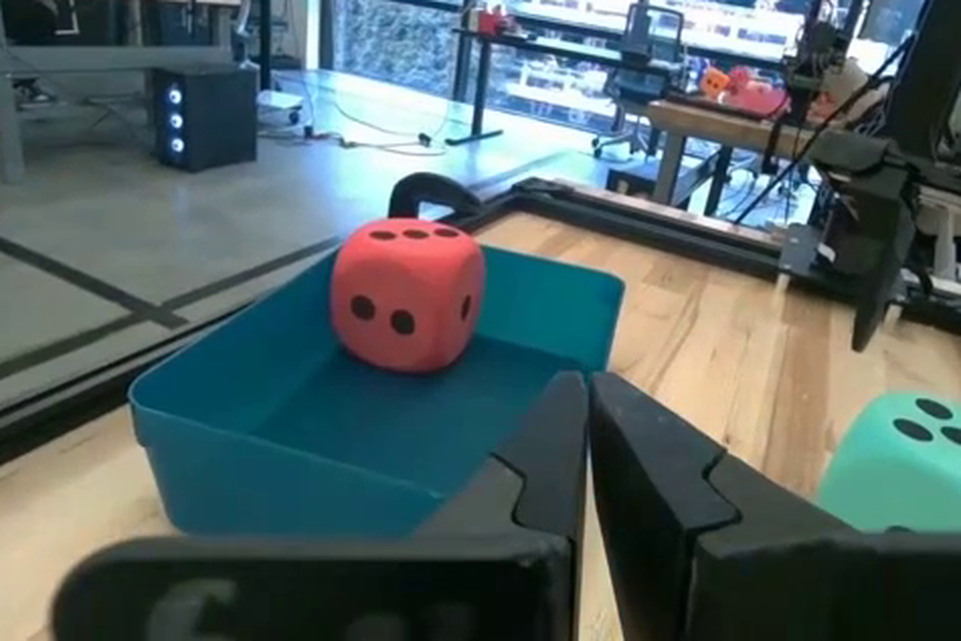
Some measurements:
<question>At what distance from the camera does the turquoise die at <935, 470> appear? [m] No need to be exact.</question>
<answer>The camera is 0.28 metres from the turquoise die at <935, 470>.</answer>
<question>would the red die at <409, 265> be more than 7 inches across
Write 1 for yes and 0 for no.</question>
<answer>0</answer>
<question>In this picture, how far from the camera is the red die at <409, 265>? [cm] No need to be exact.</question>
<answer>Approximately 39 centimetres.</answer>
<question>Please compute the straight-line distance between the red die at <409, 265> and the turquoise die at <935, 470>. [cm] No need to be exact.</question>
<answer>They're about 29 centimetres apart.</answer>
